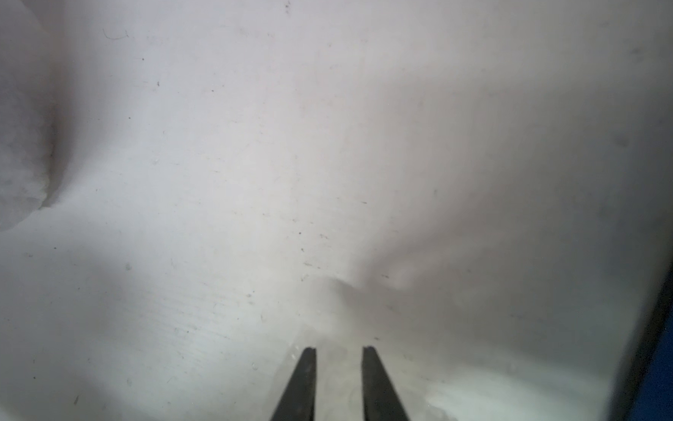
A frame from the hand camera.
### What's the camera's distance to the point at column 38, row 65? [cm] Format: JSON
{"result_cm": 15.5}

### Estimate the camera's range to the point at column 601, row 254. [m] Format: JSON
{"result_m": 0.090}

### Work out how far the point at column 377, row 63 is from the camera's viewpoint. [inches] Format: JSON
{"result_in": 4.4}

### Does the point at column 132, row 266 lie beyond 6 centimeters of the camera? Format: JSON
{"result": true}

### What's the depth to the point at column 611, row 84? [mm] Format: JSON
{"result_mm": 89}

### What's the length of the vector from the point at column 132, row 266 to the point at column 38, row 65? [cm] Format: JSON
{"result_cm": 12.5}

